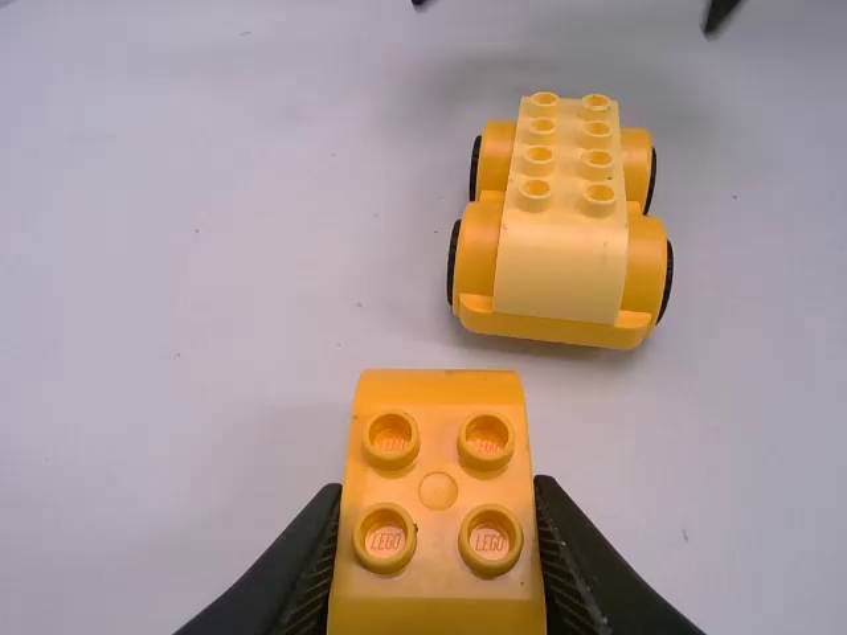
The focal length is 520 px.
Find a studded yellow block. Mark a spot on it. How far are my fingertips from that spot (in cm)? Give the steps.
Where the fingertips would meet: at (437, 510), depth ≈ 9.5 cm
Studded yellow block: at (437, 558), depth ≈ 7.8 cm
Ahead = object depth - fingertip depth = 7.8 - 9.5 = -1.7 cm
Right of the fingertips ≈ 0.0 cm
Down from the fingertips ≈ 0.1 cm
Straight-line distance = sqrt(ahead^2 + right^2 + down^2) = sqrt((-1.7)^2 + 0.0^2 + 0.1^2) = 1.7 cm
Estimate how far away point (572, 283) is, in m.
0.13
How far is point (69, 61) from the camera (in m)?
0.30
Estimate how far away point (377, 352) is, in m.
0.16
